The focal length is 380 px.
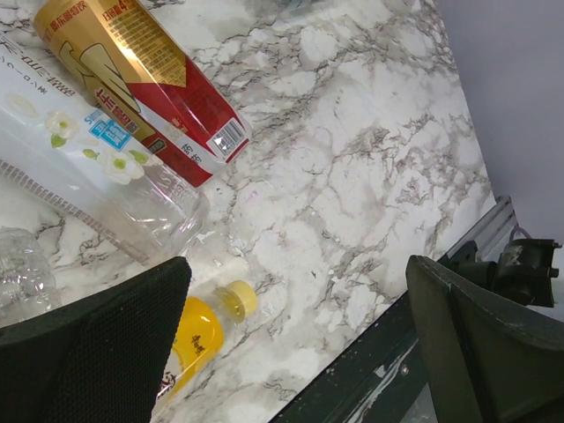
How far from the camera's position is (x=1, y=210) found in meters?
0.248

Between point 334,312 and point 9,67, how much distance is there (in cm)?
33.5

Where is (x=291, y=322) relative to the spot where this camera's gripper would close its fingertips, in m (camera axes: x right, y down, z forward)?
(0.004, 0.088, 0.223)

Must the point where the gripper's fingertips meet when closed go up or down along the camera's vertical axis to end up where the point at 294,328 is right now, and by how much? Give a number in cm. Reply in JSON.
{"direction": "down", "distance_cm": 9.4}

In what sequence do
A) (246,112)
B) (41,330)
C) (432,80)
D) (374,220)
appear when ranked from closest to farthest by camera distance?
1. (41,330)
2. (246,112)
3. (374,220)
4. (432,80)

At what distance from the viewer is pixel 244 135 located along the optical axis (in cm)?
28.7

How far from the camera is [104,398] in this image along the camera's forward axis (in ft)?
0.305

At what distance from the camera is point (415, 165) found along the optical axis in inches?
21.97

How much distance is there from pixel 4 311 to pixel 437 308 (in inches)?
7.74

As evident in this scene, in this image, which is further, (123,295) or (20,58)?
(20,58)

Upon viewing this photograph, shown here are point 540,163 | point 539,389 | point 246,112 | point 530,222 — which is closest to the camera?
point 539,389

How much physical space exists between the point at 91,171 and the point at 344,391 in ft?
1.076

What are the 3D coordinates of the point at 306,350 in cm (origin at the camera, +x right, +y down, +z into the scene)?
(2.5, 13.9, 37.8)

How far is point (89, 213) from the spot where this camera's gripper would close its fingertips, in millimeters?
146

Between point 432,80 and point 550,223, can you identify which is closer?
point 432,80

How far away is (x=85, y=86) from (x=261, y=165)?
0.533 ft

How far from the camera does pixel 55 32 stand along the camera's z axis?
24.2 cm

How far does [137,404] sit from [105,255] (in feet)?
0.628

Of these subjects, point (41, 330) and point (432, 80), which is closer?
point (41, 330)

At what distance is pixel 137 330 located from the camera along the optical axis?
11.0 centimetres

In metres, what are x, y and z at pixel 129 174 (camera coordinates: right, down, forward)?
(-0.089, -0.022, 0.235)

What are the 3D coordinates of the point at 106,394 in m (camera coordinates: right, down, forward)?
(-0.042, 0.044, 0.094)

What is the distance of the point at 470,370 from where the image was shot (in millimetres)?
88

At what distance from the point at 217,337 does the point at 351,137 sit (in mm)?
301

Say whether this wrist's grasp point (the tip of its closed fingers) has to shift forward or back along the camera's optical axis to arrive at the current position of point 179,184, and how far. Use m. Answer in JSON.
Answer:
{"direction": "forward", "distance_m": 0.108}

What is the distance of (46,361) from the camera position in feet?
0.243

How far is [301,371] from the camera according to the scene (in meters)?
0.370
